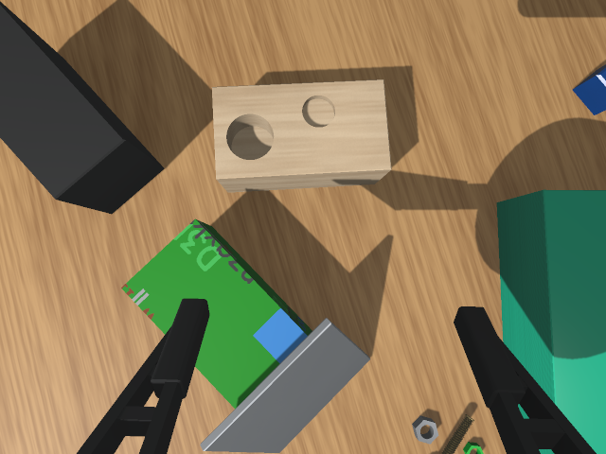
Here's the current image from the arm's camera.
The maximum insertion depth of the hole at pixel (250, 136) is 19 millimetres.
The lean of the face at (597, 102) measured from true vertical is 0 degrees.
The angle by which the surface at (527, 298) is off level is 90 degrees.
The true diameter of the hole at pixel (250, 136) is 26 millimetres.
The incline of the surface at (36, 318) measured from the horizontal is 0 degrees.
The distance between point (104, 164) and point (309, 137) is 105 millimetres.
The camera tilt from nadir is 5 degrees.
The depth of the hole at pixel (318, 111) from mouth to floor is 5 millimetres.
